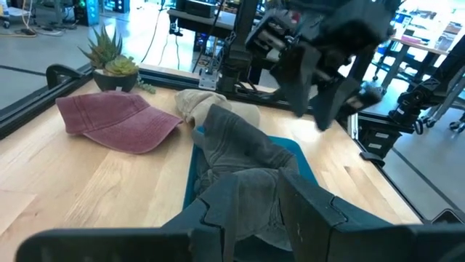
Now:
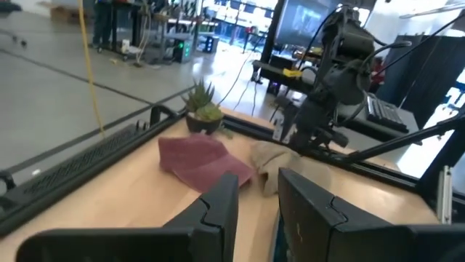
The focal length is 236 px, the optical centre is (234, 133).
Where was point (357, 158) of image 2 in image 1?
[281, 95]
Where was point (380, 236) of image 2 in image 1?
on the gripper
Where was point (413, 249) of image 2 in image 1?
on the gripper
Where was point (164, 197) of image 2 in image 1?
[78, 164]
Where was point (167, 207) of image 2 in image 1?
[83, 173]
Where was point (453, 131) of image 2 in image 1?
[355, 57]
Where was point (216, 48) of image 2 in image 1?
[129, 6]
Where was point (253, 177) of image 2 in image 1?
[182, 127]
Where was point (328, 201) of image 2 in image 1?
on the gripper
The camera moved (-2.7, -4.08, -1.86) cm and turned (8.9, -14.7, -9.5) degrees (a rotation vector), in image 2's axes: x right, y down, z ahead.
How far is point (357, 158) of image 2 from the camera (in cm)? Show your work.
In image 1: (281, 95)
Lens distortion: small
Without the rotation = (281, 95) rotated by (-8.9, 14.7, 9.5) degrees = (351, 144)
Shift in y = 144 - 158 = -14 px
Pixels from centre = 144 - 133 = 11 px
Depth = (focal length × move down - pixels from centre × move ahead) / shift = (236 × (-4.08) - 11 × (-1.86)) / (-14) = (-962.88 - (-20.46)) / (-14) = -942.42 / (-14) = 67.3 cm
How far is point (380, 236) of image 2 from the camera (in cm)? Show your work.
In image 1: it moves with the camera, so can't triangulate
Depth by eye ≈ 4.2 cm
